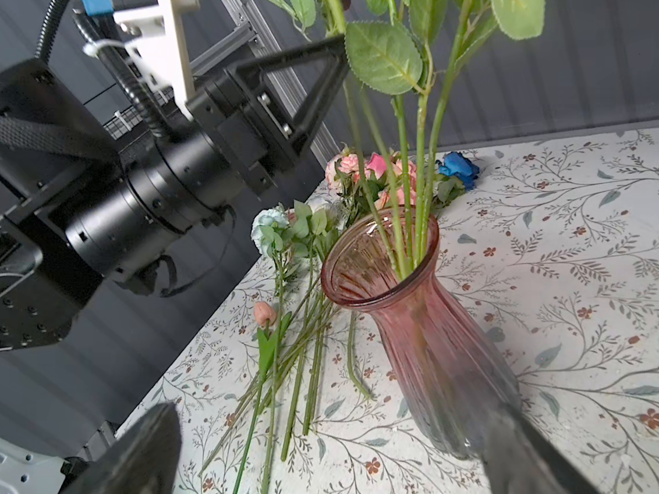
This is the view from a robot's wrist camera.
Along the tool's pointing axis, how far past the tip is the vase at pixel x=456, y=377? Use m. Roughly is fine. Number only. 0.16
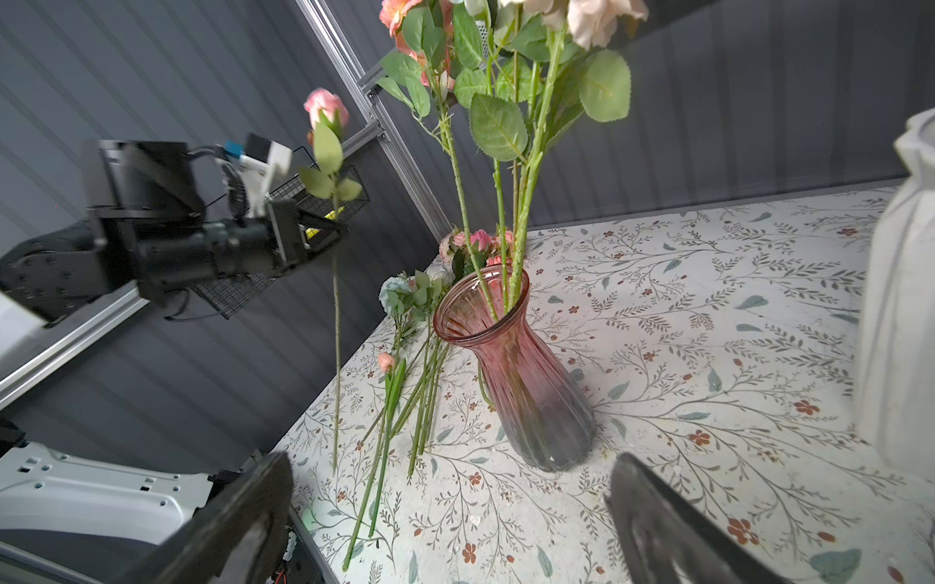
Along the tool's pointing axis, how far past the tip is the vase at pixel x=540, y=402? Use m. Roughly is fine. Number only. 0.18
